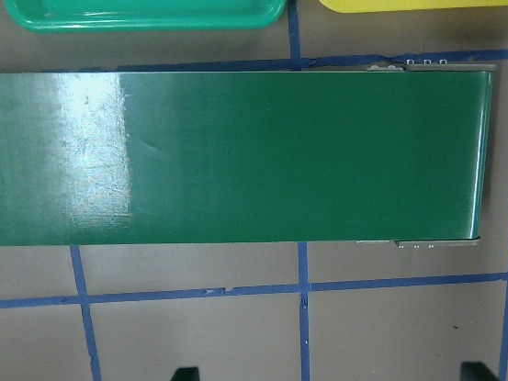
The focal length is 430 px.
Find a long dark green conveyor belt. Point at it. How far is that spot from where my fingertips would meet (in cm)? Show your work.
Where the fingertips would meet: pixel (327, 374), depth ≈ 16.0 cm
Long dark green conveyor belt: pixel (195, 156), depth ≈ 37.3 cm
Ahead = object depth - fingertip depth = 37.3 - 16.0 = 21.3 cm
Right of the fingertips ≈ -10.0 cm
Down from the fingertips ≈ -11.3 cm
Total distance = sqrt(ahead^2 + right^2 + down^2) = sqrt(21.3^2 + (-10.0)^2 + (-11.3)^2) = 26.1 cm
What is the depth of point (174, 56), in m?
0.416
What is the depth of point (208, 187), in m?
0.380
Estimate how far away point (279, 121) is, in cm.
36.8
